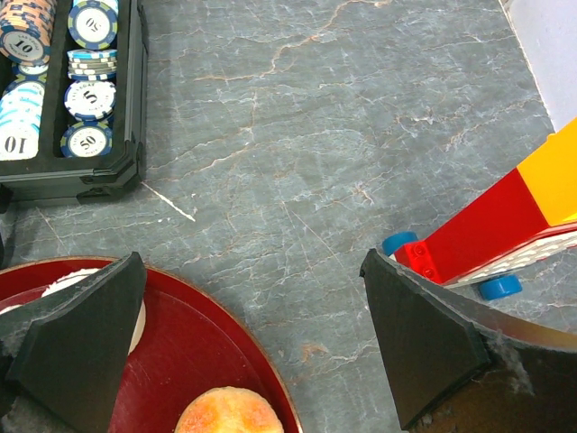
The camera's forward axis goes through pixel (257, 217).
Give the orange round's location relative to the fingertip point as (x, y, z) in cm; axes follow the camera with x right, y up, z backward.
-1.5, -9.5, -7.7
